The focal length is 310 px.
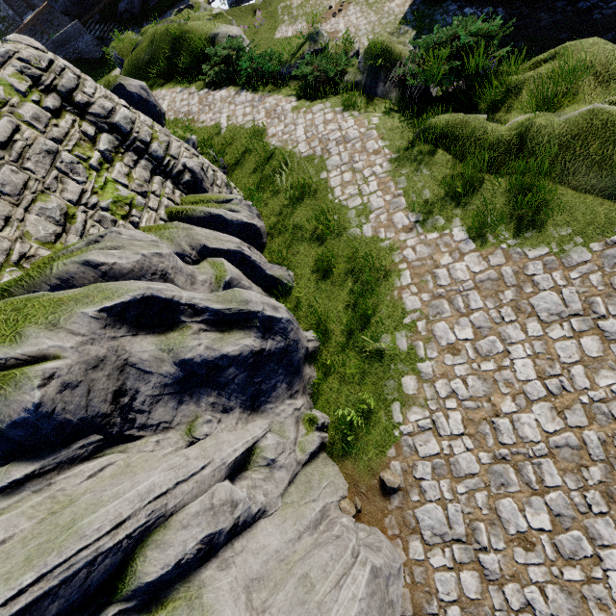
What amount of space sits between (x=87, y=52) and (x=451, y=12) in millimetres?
28897

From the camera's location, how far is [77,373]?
305 centimetres

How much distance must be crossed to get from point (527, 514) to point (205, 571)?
172 inches

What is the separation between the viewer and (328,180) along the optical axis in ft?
27.2

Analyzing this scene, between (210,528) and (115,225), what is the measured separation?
5225 millimetres

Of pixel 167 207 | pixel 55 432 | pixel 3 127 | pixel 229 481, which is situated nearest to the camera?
pixel 55 432

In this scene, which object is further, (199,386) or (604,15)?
(604,15)

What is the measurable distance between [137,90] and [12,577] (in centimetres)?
903

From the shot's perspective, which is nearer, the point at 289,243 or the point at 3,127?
the point at 3,127

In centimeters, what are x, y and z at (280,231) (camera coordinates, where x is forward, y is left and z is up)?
(803, 72, 200)

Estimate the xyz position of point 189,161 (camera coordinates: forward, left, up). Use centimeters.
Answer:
(747, 288, 356)

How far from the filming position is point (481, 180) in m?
6.36

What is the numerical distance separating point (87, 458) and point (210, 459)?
4.11 feet

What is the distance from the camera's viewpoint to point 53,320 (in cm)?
304

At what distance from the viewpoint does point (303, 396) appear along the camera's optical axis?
5496 mm

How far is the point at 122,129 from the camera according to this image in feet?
20.7

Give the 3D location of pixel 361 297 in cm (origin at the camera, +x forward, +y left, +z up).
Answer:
(633, -110, 21)

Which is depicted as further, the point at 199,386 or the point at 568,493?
the point at 568,493

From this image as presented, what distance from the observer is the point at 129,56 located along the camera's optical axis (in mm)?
15875

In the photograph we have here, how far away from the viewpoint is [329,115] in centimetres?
943

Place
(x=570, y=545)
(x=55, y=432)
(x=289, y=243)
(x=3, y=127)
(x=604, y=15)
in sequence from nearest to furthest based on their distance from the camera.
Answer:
1. (x=55, y=432)
2. (x=570, y=545)
3. (x=3, y=127)
4. (x=289, y=243)
5. (x=604, y=15)

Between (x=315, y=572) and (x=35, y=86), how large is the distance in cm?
848

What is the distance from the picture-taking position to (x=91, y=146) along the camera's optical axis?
586cm
